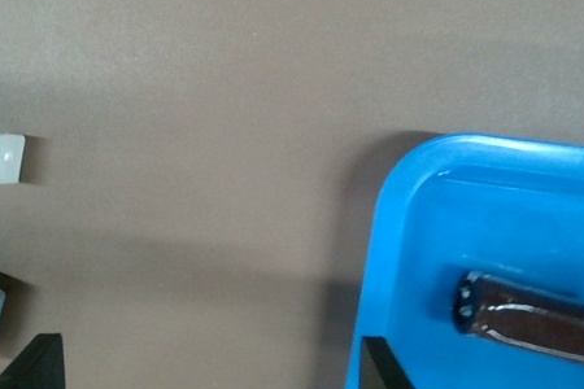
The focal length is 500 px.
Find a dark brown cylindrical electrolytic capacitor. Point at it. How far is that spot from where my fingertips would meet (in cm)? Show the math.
Where the fingertips would meet: at (211, 362), depth ≈ 16.4 cm
Dark brown cylindrical electrolytic capacitor: at (500, 310), depth ≈ 21.8 cm
Ahead = object depth - fingertip depth = 21.8 - 16.4 = 5.4 cm
Right of the fingertips ≈ 12.3 cm
Down from the fingertips ≈ -0.2 cm
Distance = sqrt(ahead^2 + right^2 + down^2) = sqrt(5.4^2 + 12.3^2 + (-0.2)^2) = 13.4 cm
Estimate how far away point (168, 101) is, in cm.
24.9
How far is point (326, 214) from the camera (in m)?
0.249
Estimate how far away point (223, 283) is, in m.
0.259
